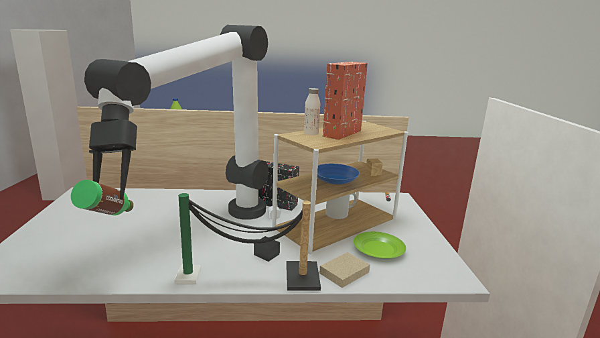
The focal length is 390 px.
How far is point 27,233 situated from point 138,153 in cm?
56.9

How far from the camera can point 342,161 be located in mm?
1781

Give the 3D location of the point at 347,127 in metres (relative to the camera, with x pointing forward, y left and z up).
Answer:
(1.227, -0.147, 0.130)

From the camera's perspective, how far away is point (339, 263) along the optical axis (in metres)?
1.100

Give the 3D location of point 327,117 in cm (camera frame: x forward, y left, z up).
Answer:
(120.0, -8.5, 15.8)

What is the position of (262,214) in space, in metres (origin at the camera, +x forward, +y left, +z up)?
(1.408, 0.135, -0.162)

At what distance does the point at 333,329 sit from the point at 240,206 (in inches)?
39.14

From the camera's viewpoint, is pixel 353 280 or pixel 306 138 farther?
pixel 306 138

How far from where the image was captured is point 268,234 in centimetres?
129.3

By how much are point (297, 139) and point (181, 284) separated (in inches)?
20.44

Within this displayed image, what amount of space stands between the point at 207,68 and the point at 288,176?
0.491 meters

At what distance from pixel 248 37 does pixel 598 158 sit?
1018mm

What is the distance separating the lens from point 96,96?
97.6 cm

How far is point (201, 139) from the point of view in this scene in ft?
5.605

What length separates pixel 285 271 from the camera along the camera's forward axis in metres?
1.097

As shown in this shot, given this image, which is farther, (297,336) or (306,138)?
(297,336)

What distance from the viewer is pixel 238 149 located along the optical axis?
4.364 ft

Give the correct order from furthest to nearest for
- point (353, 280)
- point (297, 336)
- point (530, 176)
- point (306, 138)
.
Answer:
1. point (297, 336)
2. point (530, 176)
3. point (306, 138)
4. point (353, 280)

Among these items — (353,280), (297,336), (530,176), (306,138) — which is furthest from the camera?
(297,336)

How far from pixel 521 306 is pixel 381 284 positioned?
0.626 meters

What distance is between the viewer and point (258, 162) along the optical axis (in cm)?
134.2

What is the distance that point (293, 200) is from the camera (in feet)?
4.808

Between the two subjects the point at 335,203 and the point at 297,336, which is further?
the point at 297,336
